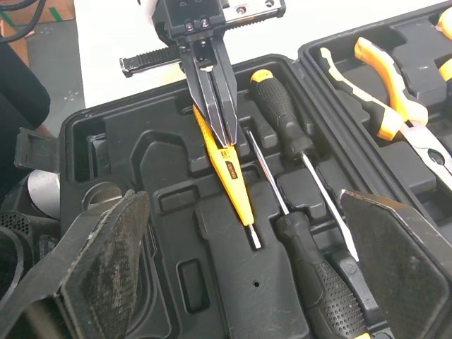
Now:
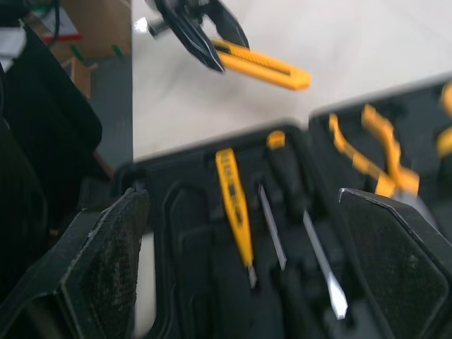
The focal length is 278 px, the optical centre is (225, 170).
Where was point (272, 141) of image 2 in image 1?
[258, 80]
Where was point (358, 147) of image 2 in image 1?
[356, 81]
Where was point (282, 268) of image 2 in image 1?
[285, 217]
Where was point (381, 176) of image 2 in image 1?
[386, 111]
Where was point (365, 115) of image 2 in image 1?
[359, 46]
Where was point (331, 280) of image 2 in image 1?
[344, 228]
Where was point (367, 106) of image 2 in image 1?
[360, 37]
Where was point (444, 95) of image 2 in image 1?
[443, 22]
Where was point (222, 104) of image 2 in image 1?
hidden
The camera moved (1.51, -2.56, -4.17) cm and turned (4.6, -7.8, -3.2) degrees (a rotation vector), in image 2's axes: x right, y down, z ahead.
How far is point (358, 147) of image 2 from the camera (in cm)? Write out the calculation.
Match in image 1: (356, 81)
Lens distortion: small
With the camera's turn undone = (356, 81) rotated by (-4.6, 7.8, 3.2) degrees = (407, 108)
Parallax in x = 407 - 358 = 49 px
Pixels from centre = 407 - 225 = 182 px
Depth = (focal length · move right - pixels from centre · move ahead) / parallax = (278 · 1.51 - 182 · (-4.17)) / 49 = (419.78 - (-758.94)) / 49 = 1178.72 / 49 = 24.1 cm
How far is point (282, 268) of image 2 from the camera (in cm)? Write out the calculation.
Match in image 1: (285, 217)
Lens distortion: small
With the camera's turn undone = (285, 217) rotated by (-4.6, 7.8, 3.2) degrees = (324, 247)
Parallax in x = 324 - 282 = 42 px
Pixels from centre = 324 - 225 = 99 px
Depth = (focal length · move right - pixels from centre · move ahead) / parallax = (278 · 1.51 - 99 · (-4.17)) / 42 = (419.78 - (-412.83)) / 42 = 832.61 / 42 = 19.8 cm
